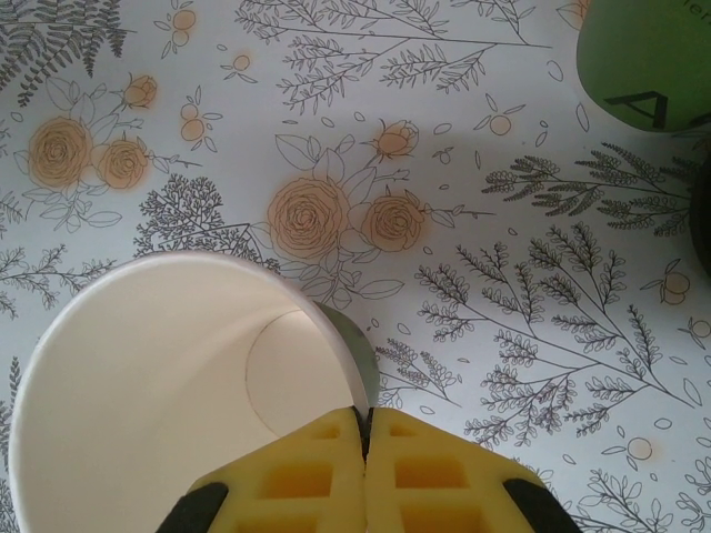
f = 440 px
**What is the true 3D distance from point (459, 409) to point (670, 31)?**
0.150 m

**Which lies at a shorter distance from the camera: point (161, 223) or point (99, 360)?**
point (99, 360)

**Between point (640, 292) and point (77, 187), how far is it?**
0.280 m

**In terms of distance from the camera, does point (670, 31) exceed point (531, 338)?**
no

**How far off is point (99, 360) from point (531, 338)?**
0.161 m

